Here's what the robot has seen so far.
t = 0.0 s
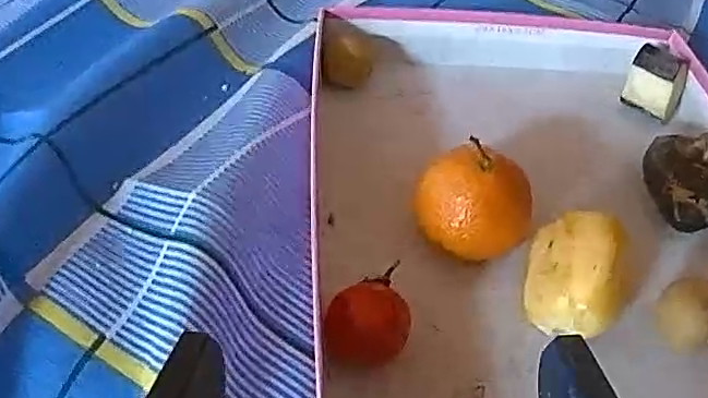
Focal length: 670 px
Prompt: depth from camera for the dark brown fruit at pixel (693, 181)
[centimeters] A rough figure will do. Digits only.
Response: 25

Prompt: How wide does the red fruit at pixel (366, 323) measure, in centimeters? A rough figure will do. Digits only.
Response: 3

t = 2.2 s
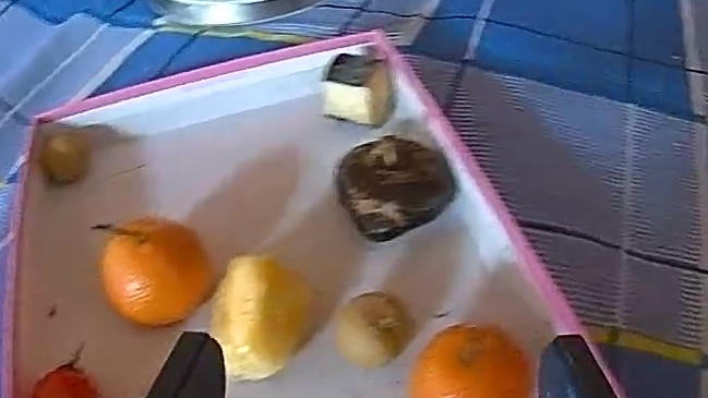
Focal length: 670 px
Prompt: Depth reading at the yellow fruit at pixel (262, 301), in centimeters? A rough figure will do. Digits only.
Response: 22

